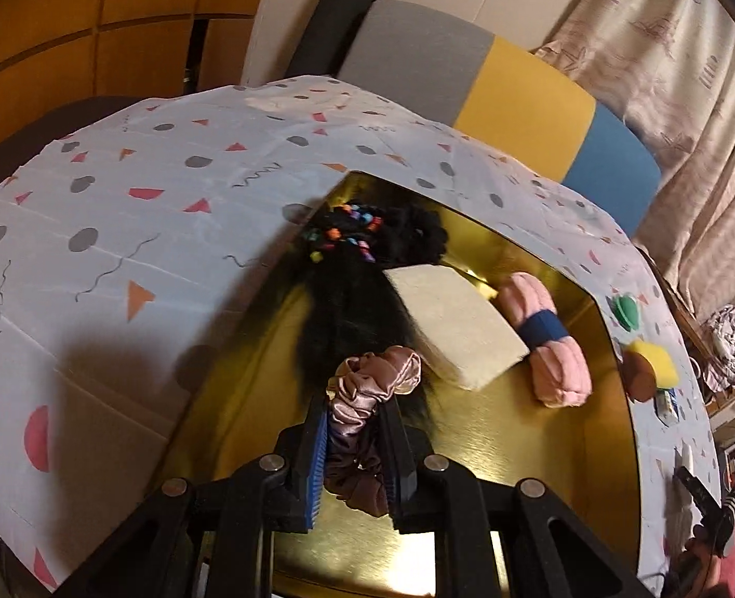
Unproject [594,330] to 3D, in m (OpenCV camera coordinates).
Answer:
(0.226, 0.027, 0.257)

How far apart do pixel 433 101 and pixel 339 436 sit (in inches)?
37.82

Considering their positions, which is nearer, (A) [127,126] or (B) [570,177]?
(A) [127,126]

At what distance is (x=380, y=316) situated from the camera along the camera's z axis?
171 millimetres

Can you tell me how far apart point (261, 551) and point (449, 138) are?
656mm

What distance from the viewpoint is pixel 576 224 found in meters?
0.624

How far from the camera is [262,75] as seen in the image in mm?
1073

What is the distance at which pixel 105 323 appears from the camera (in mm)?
150

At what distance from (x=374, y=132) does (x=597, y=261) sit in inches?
19.95

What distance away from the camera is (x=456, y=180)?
48.3 cm

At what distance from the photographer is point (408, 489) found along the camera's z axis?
67 millimetres

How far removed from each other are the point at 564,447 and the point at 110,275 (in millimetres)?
368

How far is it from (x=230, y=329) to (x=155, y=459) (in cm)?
9.1

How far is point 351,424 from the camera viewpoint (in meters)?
0.103

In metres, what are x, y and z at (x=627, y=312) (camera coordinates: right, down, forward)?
(0.440, 0.015, 0.406)

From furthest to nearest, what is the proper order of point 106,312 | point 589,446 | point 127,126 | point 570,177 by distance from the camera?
point 570,177
point 127,126
point 589,446
point 106,312

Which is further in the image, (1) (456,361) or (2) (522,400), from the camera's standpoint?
(2) (522,400)

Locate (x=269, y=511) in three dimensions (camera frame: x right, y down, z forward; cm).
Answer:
(-2.2, 4.8, 5.8)

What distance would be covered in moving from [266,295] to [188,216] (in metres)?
0.145

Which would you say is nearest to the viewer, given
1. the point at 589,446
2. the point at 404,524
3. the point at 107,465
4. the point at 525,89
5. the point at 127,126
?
the point at 404,524

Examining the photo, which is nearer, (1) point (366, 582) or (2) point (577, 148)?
(1) point (366, 582)

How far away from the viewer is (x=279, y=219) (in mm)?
264

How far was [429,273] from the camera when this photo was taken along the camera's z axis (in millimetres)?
243
